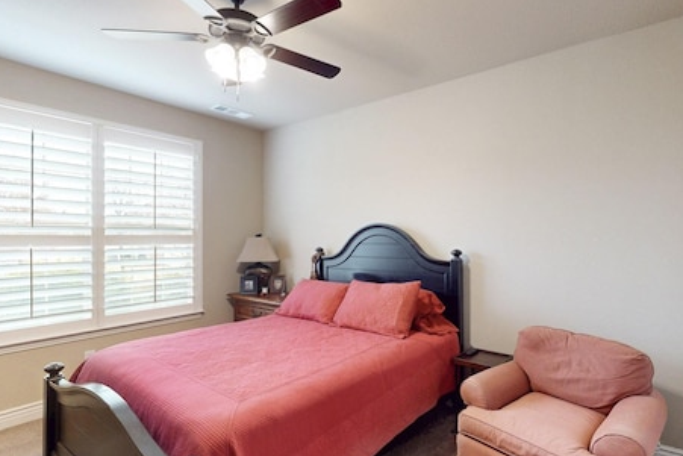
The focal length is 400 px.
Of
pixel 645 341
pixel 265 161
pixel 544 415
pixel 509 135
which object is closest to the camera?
pixel 544 415

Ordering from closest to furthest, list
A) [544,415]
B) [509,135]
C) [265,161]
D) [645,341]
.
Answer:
[544,415] → [645,341] → [509,135] → [265,161]

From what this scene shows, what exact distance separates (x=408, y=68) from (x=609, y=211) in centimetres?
165

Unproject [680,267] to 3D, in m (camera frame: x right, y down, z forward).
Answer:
(1.91, 0.23, 2.53)

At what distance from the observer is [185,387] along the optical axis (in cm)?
175

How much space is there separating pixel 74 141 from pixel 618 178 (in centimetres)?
391

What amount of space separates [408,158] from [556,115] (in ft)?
3.69

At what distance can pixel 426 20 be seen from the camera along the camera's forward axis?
2436 mm

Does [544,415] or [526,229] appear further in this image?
[526,229]

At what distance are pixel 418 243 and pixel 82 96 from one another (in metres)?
3.07

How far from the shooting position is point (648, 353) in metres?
2.59

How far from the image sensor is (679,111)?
256 centimetres

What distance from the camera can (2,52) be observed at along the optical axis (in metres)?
2.56

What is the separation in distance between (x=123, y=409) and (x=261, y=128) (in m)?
3.56

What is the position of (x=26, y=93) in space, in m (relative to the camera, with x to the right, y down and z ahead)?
(-2.37, -1.01, 2.76)

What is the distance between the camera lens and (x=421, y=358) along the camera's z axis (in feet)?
8.65

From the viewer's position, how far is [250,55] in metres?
2.01

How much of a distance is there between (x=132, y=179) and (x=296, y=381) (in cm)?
255

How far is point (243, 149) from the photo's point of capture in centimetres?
447

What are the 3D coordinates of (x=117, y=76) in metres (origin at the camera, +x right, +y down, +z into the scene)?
(-1.79, -1.20, 3.02)

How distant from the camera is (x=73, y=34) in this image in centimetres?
237

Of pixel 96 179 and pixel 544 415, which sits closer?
pixel 544 415
